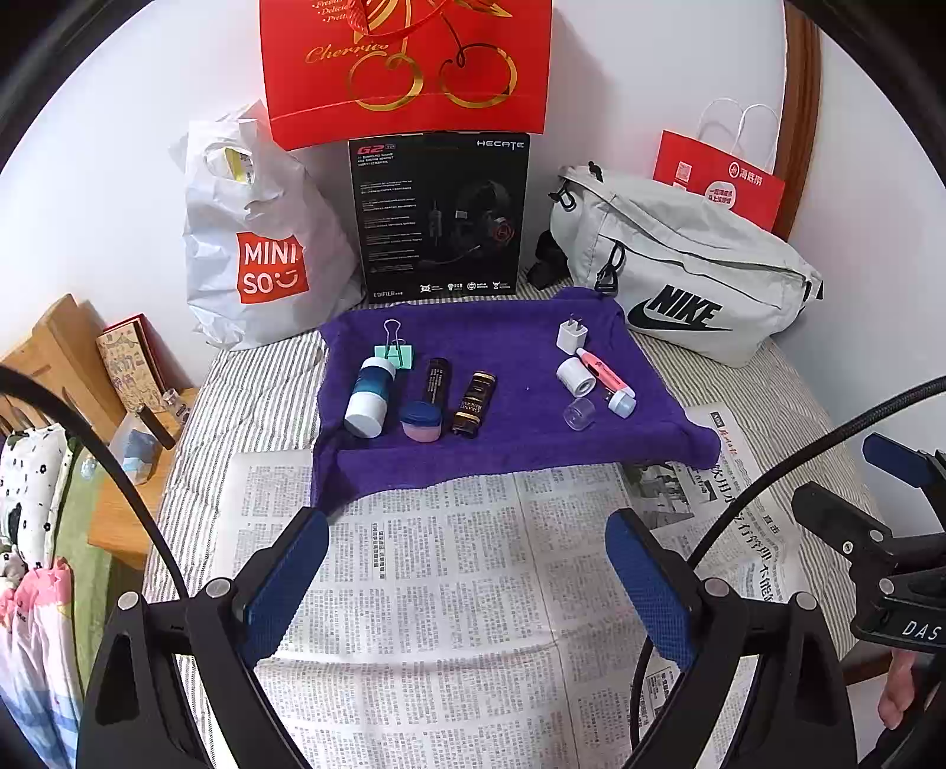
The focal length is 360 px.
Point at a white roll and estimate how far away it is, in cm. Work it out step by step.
Position in the image: (573, 375)
Opposite edges: (562, 363), (589, 392)
Size in pixels = sqrt((589 - 562)**2 + (392 - 363)**2) = 40 px
Actual size ~ 4.1 cm
Distance = focal length * actual size / size in pixels = 360 * 4.1 / 40 = 36.9 cm
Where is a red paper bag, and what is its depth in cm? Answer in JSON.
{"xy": [687, 164], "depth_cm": 35.4}
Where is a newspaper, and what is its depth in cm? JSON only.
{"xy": [465, 626], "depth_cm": 22.2}
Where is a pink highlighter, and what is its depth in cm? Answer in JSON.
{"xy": [622, 401], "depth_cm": 33.1}
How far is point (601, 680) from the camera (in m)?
0.19
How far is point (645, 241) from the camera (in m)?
0.37
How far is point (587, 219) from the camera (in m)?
0.37
